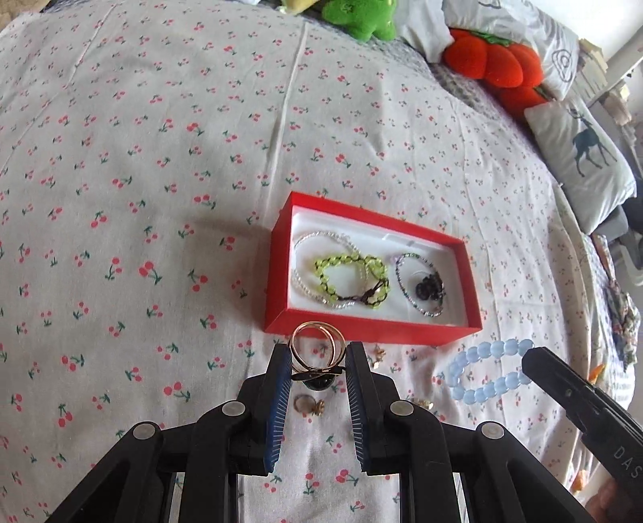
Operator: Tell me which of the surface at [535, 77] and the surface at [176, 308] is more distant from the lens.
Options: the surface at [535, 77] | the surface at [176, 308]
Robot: the surface at [535, 77]
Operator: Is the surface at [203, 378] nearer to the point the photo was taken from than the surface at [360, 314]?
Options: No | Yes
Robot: Yes
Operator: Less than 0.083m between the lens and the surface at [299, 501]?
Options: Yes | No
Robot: No
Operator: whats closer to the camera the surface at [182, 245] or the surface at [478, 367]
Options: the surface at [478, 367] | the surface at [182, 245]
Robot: the surface at [182, 245]
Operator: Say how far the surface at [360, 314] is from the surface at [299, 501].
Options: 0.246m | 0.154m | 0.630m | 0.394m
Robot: 0.154m
